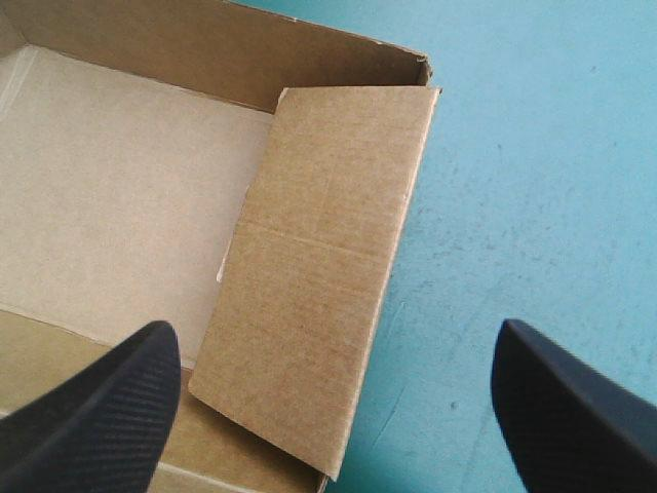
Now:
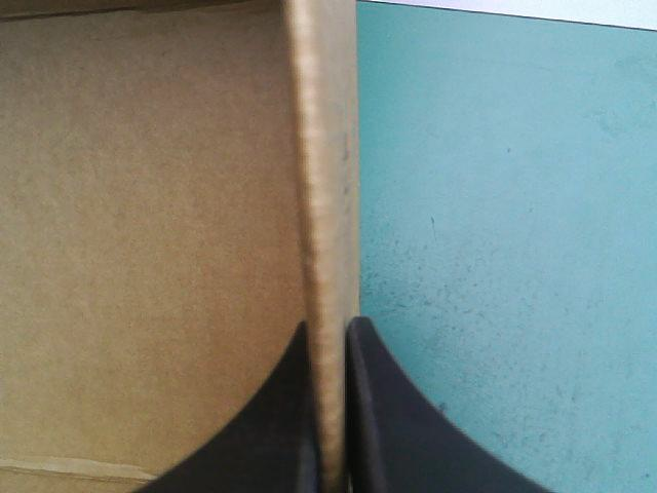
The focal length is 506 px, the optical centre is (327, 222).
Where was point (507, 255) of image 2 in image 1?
[587, 195]
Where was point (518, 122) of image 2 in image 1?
[608, 32]
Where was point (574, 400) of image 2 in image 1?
[650, 363]
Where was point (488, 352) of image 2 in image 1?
[559, 308]
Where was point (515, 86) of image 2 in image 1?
out of view
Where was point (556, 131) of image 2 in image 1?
[651, 49]
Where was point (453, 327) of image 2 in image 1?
[519, 276]
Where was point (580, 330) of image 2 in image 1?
out of view
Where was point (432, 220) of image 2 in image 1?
[500, 146]
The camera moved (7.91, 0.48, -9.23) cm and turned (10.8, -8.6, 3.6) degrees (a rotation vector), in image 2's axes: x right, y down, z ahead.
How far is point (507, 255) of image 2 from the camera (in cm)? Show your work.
Match in image 1: (587, 195)
Lens distortion: small
Without the rotation = (587, 195) rotated by (-10.8, 8.6, -3.6) degrees = (694, 272)
Disparity in x = 694 - 507 = 187 px
Pixels from centre = 694 - 327 = 367 px
Depth = (focal length * move right - pixels from centre * move ahead) / disparity = (506 * 7.91 - 367 * (-9.23)) / 187 = (4002.46 - (-3387.41)) / 187 = 7389.87 / 187 = 39.5 cm
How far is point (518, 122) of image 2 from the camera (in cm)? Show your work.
Match in image 1: (608, 32)
Lens distortion: small
Without the rotation = (608, 32) rotated by (-10.8, 8.6, -3.6) degrees = (686, 102)
Disparity in x = 686 - 518 = 168 px
Pixels from centre = 686 - 327 = 359 px
Depth = (focal length * move right - pixels from centre * move ahead) / disparity = (506 * 7.91 - 359 * (-9.23)) / 168 = (4002.46 - (-3313.57)) / 168 = 7316.03 / 168 = 43.5 cm
